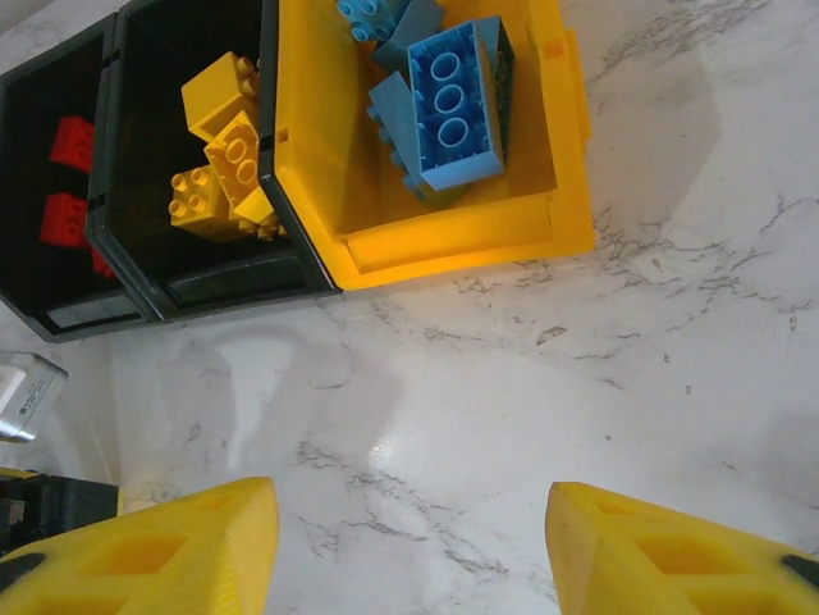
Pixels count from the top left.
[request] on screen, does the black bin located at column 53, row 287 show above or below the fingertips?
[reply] above
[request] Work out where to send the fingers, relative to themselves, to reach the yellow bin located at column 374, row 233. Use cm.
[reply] 1.8 to the left, 0.9 up and 15.0 forward
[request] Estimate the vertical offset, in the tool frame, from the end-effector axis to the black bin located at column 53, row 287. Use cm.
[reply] 5.7 down
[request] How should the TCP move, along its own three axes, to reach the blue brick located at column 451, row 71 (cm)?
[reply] 1.6 to the right, 7.6 up and 17.4 forward
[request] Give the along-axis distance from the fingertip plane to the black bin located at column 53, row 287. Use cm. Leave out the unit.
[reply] 24.9
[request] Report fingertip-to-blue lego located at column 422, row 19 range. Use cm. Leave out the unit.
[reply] 24.7
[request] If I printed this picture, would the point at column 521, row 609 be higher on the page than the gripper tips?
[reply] no
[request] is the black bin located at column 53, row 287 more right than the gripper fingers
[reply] no
